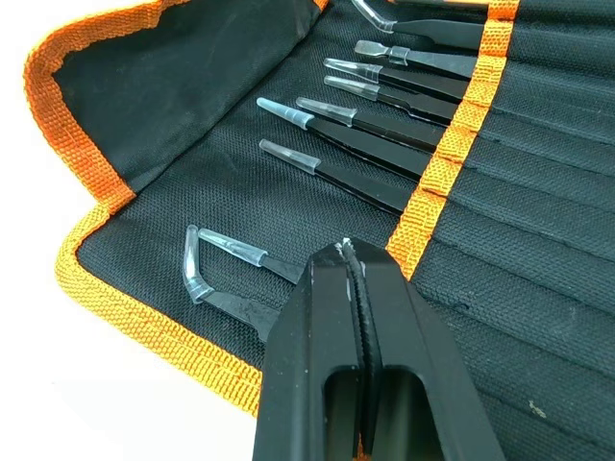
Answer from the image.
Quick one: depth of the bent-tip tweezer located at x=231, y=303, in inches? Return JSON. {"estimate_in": 4.1}
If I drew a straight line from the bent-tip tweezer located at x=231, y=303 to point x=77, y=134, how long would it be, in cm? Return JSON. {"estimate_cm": 7.0}
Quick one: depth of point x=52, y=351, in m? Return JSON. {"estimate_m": 0.101}
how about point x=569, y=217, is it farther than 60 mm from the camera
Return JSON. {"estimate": true}
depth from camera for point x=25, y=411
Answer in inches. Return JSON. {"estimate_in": 3.7}
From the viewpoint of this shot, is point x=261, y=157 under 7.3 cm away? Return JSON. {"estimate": false}
